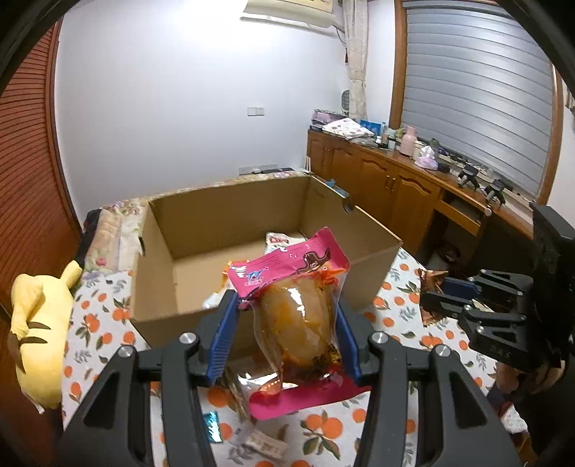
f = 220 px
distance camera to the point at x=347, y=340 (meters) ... 0.081
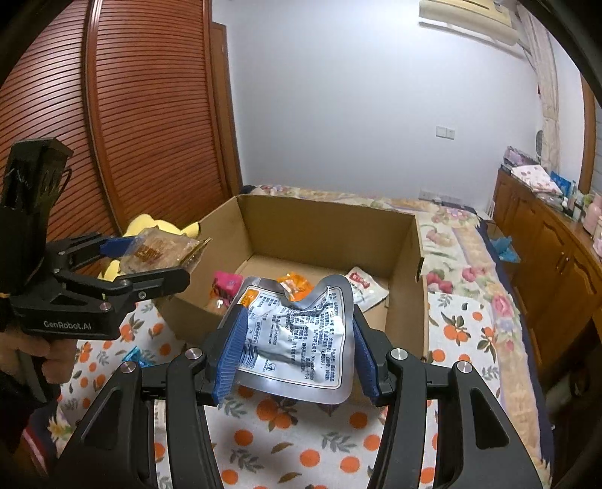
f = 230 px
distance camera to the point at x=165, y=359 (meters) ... 0.266
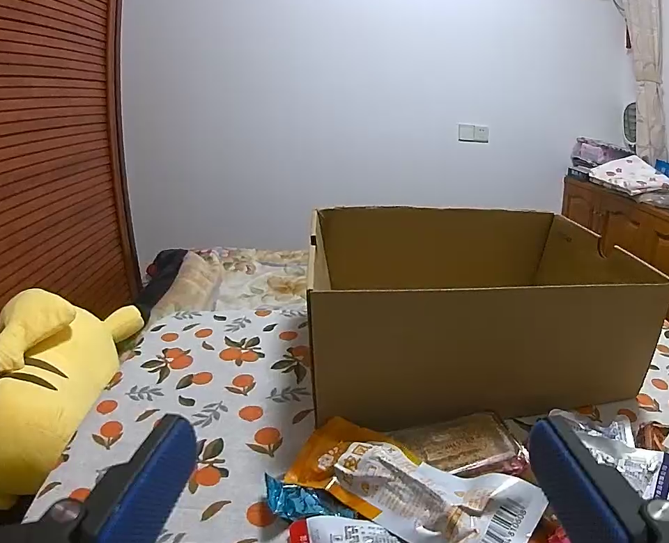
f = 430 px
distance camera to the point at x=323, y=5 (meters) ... 1.869
